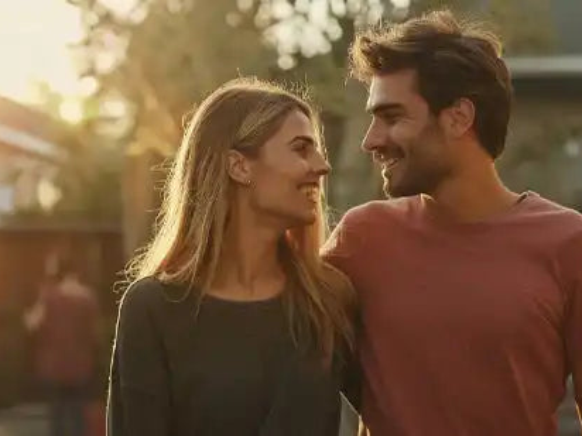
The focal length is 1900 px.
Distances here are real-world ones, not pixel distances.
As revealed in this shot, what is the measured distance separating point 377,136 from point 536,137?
1590 cm

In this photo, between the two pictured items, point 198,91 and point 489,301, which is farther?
point 198,91

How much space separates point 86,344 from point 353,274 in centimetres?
880

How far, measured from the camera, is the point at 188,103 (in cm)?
1681

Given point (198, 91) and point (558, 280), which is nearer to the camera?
point (558, 280)

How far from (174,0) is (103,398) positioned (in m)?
4.56

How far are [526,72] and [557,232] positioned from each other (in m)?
12.9

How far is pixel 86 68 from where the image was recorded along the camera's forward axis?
17781 millimetres

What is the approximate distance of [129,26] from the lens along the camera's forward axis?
17.2 meters

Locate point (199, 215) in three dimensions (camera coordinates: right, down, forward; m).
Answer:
(-0.18, -0.01, 3.69)

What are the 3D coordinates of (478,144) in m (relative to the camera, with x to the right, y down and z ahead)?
(0.38, -0.15, 3.87)

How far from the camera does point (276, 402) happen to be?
350cm

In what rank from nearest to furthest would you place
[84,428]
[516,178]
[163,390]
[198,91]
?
[163,390] → [84,428] → [198,91] → [516,178]

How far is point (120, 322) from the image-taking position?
357cm

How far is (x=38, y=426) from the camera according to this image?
51.1 ft

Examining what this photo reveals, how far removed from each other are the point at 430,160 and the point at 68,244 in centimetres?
1374

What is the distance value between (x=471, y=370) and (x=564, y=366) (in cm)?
21

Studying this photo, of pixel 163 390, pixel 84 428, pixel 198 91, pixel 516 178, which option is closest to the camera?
pixel 163 390

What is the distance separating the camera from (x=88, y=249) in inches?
694

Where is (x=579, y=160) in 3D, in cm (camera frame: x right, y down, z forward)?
(361, -72, 2370)

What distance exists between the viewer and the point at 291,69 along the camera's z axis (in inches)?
686

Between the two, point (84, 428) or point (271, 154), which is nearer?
point (271, 154)

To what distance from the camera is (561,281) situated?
145 inches
